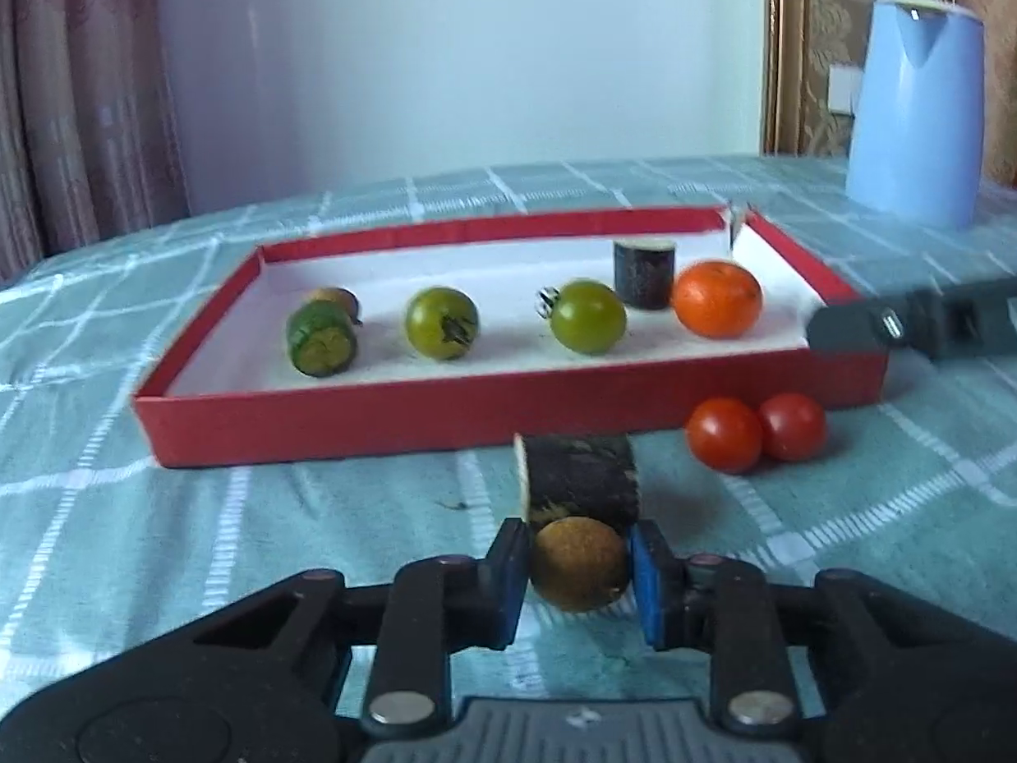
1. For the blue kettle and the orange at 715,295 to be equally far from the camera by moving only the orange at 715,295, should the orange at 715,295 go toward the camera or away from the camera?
away from the camera
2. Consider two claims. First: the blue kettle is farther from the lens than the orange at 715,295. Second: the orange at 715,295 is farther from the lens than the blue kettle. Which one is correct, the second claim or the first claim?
the first claim
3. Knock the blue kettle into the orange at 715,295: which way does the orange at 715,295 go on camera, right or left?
left
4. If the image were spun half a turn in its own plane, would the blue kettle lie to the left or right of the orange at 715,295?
left
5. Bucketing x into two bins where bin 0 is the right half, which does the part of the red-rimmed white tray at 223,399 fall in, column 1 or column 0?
column 1
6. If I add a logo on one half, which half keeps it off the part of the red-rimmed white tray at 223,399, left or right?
right
